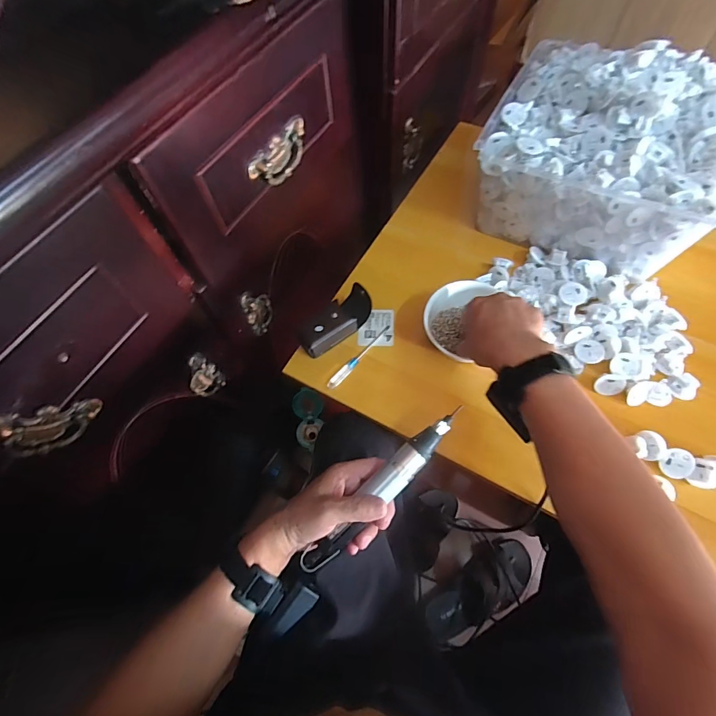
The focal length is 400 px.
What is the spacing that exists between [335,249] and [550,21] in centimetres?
53.3

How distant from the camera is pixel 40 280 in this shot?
0.275m

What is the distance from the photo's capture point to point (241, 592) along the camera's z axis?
0.389m

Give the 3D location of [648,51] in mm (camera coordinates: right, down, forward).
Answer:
(364, -384, 503)

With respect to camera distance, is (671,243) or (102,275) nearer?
(102,275)

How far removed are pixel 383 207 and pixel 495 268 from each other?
0.230 m

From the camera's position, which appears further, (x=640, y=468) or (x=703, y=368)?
(x=703, y=368)

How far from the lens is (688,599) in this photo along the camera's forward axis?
0.238m

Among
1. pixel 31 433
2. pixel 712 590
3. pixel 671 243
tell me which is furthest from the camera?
pixel 671 243

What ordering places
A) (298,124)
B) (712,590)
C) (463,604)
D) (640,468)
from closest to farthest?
(712,590), (640,468), (298,124), (463,604)

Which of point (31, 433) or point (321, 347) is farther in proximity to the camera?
point (321, 347)

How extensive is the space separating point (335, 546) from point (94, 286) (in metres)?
0.328

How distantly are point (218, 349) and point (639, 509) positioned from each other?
1.518 ft

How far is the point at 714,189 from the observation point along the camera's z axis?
1.513 feet

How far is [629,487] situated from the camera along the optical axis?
0.932ft

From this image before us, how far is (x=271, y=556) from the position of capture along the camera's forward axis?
40.6cm

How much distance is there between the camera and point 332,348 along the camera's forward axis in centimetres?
55.1

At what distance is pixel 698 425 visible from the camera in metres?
0.490

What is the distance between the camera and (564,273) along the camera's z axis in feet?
1.835

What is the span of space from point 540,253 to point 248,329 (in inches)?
16.93

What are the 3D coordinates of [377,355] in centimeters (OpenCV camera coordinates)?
(2.6, -0.3, 54.5)

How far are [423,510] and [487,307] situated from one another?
59.9 centimetres

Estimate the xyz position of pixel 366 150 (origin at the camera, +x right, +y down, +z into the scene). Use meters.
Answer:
(0.013, -0.298, 0.576)
